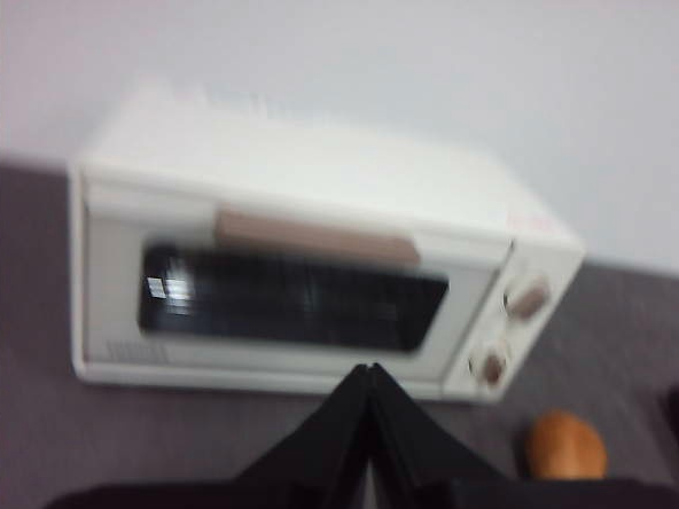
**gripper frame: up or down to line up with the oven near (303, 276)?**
You'd move down.

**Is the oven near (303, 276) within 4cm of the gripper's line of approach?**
No

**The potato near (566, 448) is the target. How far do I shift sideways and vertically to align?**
Go 16.0cm to the right and 20.9cm down.

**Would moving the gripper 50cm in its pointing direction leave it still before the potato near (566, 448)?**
No

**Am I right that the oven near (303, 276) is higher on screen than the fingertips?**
Yes.

